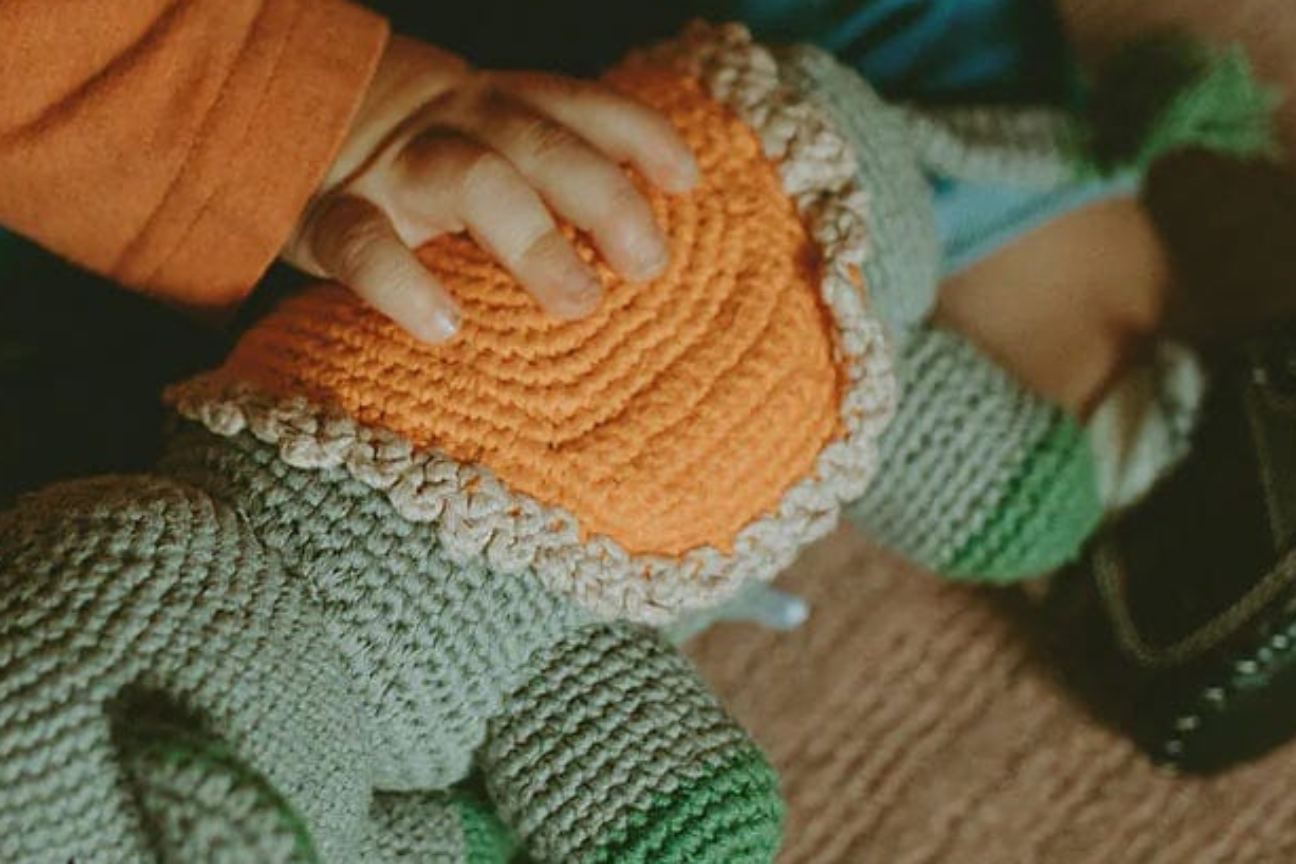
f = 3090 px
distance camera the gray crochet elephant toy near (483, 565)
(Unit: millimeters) About 480 mm.
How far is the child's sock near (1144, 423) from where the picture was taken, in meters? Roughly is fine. Approximately 0.57 m.
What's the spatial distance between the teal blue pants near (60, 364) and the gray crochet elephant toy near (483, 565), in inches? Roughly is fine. Estimated: 4 in.
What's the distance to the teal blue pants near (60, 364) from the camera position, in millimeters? I'd say 544 mm.
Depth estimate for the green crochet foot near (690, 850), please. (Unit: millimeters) Estimated at 490 mm.
